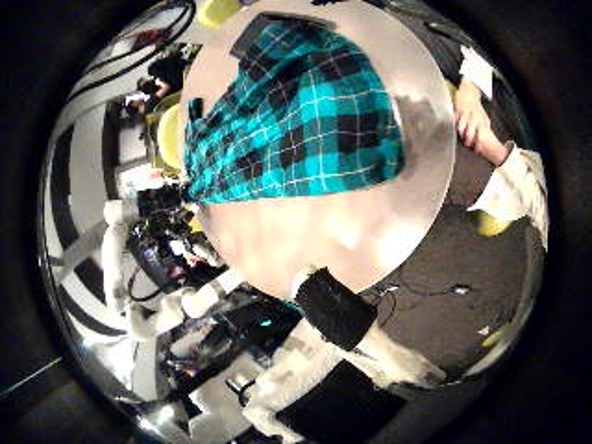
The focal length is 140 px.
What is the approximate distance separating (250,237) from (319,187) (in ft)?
0.823

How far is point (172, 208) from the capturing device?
394mm

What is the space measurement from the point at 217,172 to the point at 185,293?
561 mm

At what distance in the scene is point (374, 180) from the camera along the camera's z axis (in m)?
0.102

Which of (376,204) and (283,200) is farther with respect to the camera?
(283,200)

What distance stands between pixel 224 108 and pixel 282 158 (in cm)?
18.2

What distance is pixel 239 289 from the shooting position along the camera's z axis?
684mm

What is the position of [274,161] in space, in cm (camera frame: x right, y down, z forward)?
(-2.4, -8.1, 19.1)

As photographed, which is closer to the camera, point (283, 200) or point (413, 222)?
point (413, 222)

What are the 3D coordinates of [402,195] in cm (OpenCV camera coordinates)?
(12.2, -2.5, 12.7)

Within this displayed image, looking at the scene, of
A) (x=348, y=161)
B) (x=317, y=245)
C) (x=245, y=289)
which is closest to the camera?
(x=348, y=161)

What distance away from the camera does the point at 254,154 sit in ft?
0.720

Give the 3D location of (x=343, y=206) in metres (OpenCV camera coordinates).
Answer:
(0.068, -0.016, 0.176)

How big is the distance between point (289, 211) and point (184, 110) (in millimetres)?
629

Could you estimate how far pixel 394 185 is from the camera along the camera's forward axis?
12.9 centimetres

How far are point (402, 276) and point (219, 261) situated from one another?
1.851 meters

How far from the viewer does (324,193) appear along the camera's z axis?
15.3cm

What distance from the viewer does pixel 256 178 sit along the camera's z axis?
224 mm

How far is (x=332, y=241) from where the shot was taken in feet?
0.674

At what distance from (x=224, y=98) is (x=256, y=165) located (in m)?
0.167

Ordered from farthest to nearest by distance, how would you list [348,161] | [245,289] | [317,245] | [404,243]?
[245,289] → [317,245] → [404,243] → [348,161]

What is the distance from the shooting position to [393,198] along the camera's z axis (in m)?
0.135
